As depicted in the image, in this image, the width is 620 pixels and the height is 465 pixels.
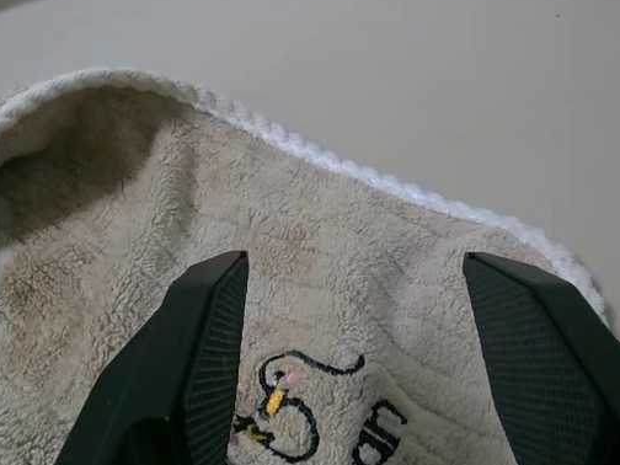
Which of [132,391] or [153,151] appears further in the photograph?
[153,151]

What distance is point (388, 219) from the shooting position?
17.3 centimetres

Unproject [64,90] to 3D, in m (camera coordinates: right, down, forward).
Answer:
(-0.090, -0.052, 0.174)

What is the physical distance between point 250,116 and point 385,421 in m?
0.14

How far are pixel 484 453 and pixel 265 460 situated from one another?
0.06 m

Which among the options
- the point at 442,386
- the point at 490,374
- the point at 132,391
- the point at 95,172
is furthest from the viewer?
the point at 95,172

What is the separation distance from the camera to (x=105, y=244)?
0.17 meters

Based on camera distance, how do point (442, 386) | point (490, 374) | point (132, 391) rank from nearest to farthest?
point (132, 391), point (490, 374), point (442, 386)

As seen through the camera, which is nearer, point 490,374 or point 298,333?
point 490,374

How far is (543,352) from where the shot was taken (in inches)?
2.84

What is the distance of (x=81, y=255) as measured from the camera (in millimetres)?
165

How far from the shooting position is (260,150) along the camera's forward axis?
20.2cm

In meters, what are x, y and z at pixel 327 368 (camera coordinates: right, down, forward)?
(0.005, 0.038, 0.137)

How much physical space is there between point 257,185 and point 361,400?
0.301ft

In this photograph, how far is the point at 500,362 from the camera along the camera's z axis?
0.09 meters

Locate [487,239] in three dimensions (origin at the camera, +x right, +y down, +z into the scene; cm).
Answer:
(6.0, 0.2, 16.4)

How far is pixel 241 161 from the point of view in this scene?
0.646ft

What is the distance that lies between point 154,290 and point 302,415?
6.1cm

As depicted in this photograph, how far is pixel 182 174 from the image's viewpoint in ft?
0.61

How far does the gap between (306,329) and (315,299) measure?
1.0 cm

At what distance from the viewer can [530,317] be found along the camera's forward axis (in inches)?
2.98

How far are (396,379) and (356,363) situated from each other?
0.039 feet
